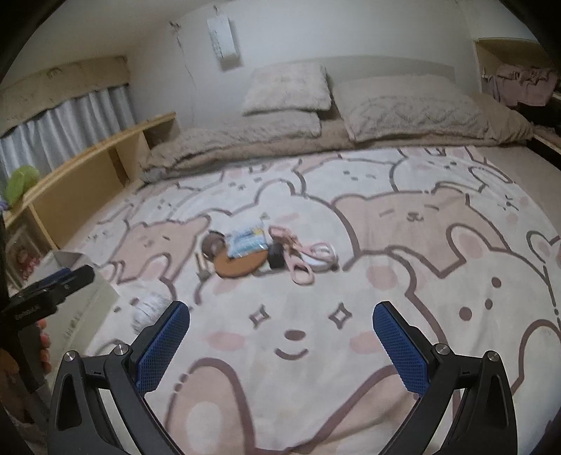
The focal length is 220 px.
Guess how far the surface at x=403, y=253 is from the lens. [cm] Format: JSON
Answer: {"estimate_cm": 28.5}
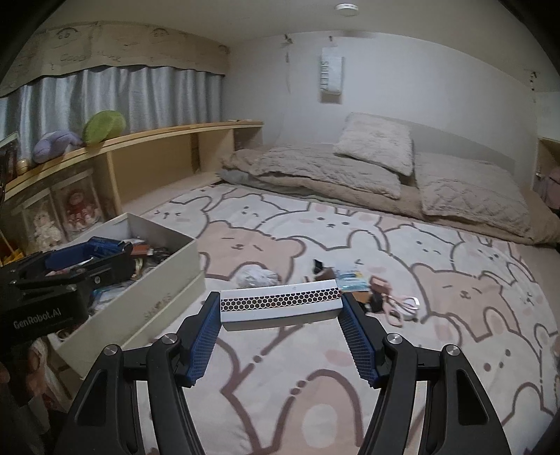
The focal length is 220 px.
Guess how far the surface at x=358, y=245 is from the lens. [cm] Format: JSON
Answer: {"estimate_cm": 57.0}
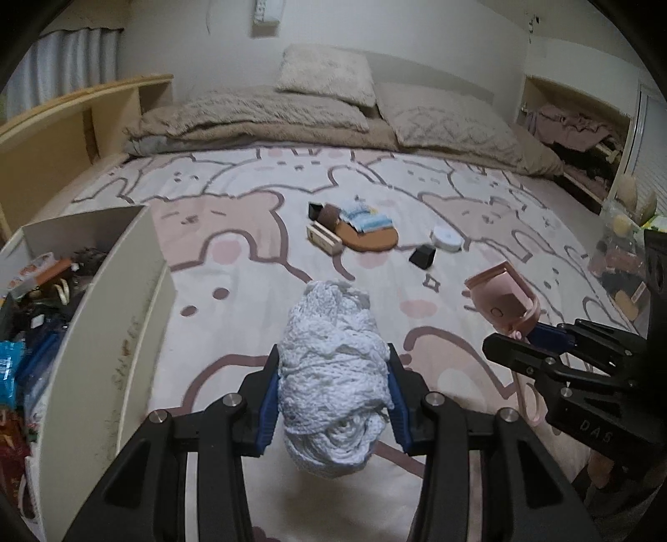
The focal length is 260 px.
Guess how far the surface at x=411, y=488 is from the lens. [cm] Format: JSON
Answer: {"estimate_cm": 14.2}
